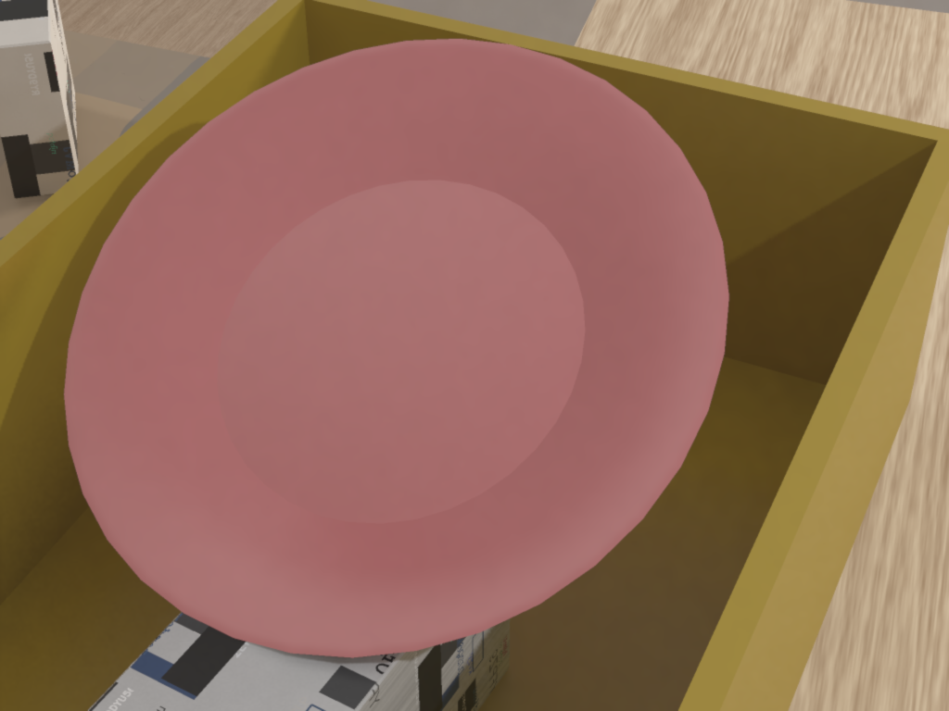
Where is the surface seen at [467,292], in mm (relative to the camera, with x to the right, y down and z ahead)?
(-2, -19, 497)

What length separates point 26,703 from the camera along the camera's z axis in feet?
1.705

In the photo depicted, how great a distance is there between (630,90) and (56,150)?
276 millimetres

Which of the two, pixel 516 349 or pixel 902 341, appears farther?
pixel 902 341

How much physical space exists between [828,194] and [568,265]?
136mm

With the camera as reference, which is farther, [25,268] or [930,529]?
[930,529]

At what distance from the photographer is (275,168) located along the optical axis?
527 millimetres

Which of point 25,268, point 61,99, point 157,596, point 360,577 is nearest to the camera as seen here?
point 360,577

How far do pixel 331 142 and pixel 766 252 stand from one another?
0.177m

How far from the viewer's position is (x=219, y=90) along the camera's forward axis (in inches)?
23.27

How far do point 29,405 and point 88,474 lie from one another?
0.204 ft

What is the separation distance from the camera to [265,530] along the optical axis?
1.553 feet

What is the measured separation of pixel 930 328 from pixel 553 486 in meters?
0.269

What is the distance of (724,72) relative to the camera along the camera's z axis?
2.692 feet

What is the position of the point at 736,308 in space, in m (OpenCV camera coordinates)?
(0.100, -0.018, 0.631)

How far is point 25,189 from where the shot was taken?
29.01 inches

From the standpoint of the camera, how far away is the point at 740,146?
1.924 feet

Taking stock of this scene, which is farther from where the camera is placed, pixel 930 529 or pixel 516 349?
pixel 930 529

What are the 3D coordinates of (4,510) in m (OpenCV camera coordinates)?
(-0.154, 0.051, 0.538)

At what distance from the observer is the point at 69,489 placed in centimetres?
57.1

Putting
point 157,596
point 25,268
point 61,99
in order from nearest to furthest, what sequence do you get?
point 25,268 < point 157,596 < point 61,99

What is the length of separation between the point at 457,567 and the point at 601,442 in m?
0.052

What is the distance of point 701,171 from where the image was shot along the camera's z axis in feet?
1.969
